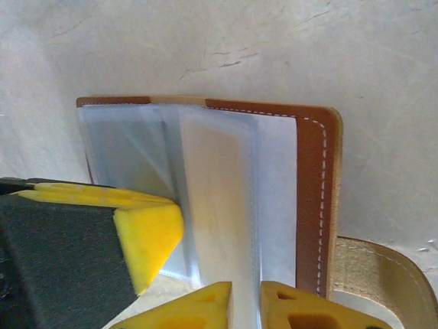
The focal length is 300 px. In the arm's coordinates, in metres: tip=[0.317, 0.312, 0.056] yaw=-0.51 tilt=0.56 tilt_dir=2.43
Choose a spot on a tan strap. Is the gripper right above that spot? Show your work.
Tan strap: at (382, 284)
Going straight down, the gripper lands at: (301, 234)
Offset right in the image ≈ 0.035 m
Offset up in the image ≈ -0.011 m
Image right, in the arm's axes = (cos(yaw), sin(yaw)) = (cos(-0.51), sin(-0.51)) = (0.873, -0.488)
Image up, in the arm's axes = (-sin(yaw), cos(yaw)) = (0.488, 0.873)
Move = offset right · image right + offset up · image up = 0.035 · (0.873, -0.488) + (-0.011) · (0.488, 0.873) = (0.025, -0.027) m
Target = tip + move = (0.317, 0.312) + (0.025, -0.027) = (0.342, 0.285) m
Length of the move = √(0.025² + (-0.027)²) = 0.037 m
Lined up (within 0.02 m)? 0.037 ≥ 0.02, so no
